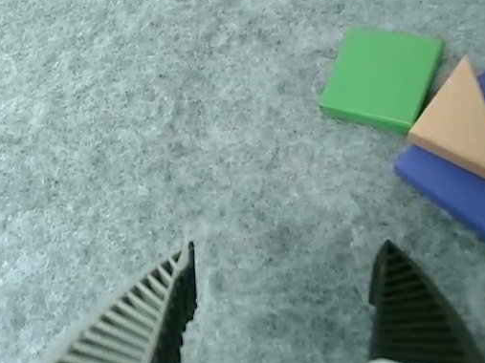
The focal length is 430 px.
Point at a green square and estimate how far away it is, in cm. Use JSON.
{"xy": [378, 83], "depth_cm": 16.2}
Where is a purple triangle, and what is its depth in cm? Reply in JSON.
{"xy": [484, 205], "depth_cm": 13.8}
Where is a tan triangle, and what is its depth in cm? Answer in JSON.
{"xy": [454, 127], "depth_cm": 14.2}
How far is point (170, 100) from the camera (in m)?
0.196
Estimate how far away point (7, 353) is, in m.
0.180
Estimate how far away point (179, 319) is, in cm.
10.3
